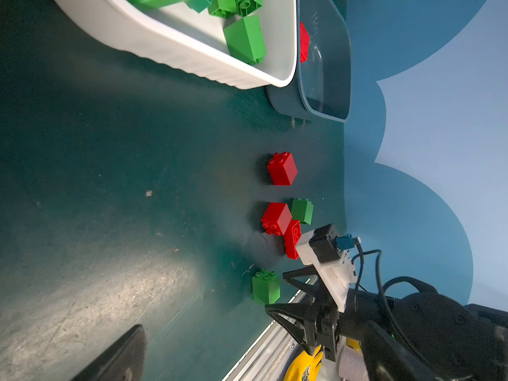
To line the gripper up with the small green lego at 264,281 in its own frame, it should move 0.021 metres to the right and 0.150 metres down.
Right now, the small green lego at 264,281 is 0.236 metres from the gripper tips.
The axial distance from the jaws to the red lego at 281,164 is 0.258 metres.
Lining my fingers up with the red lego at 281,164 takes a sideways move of 0.048 metres to the right.
